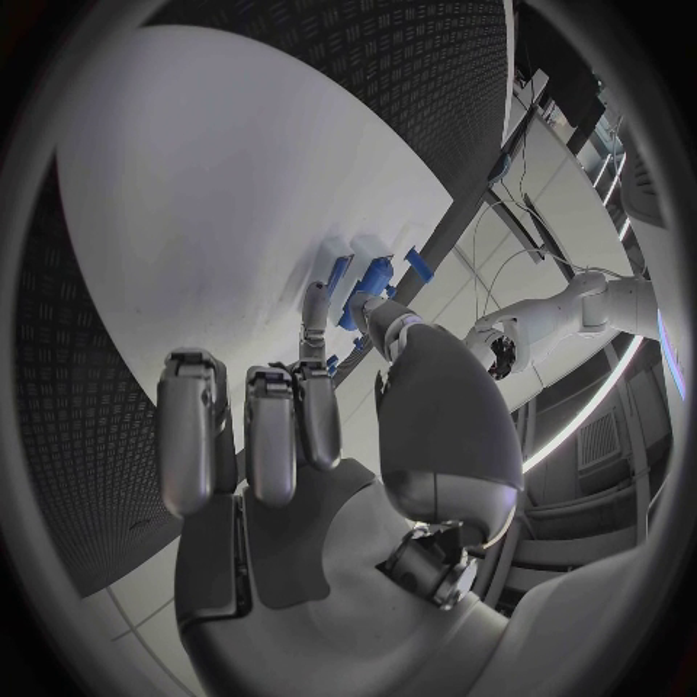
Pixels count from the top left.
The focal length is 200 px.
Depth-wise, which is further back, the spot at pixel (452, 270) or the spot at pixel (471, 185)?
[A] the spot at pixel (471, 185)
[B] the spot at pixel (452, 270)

[B]

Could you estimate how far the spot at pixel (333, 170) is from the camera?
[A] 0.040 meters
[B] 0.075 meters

[B]

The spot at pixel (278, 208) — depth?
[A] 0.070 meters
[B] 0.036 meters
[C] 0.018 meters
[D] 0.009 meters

[A]

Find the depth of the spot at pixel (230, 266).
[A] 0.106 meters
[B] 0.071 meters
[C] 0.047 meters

[B]

